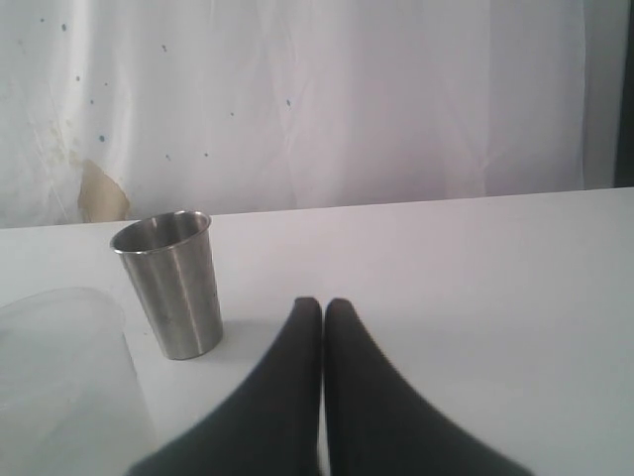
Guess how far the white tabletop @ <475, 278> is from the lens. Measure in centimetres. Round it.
49
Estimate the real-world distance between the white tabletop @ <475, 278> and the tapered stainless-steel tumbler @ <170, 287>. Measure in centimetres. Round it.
30
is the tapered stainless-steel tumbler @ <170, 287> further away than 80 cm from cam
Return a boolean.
False
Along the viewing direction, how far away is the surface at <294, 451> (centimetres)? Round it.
6
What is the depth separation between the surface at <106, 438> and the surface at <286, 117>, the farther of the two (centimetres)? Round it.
51
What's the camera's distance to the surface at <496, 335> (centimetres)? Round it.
40
